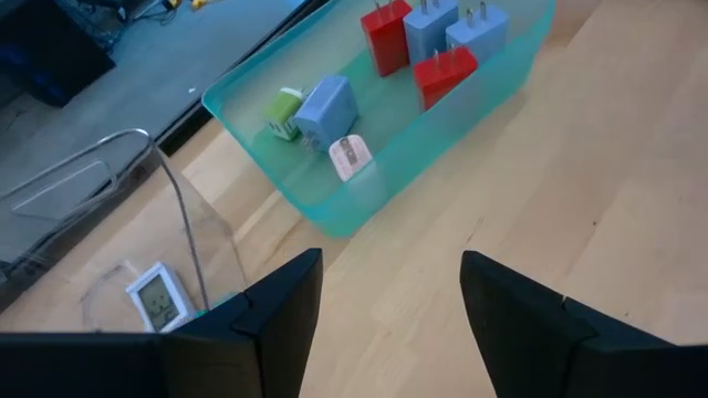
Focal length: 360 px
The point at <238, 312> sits seven centimetres from the camera.
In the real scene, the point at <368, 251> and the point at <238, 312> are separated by twenty-one centimetres, point to point.
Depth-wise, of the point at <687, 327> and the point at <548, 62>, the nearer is the point at <687, 327>.
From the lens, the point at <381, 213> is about twenty-nine centimetres away.
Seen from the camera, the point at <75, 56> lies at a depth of two hundred thirty-one centimetres.
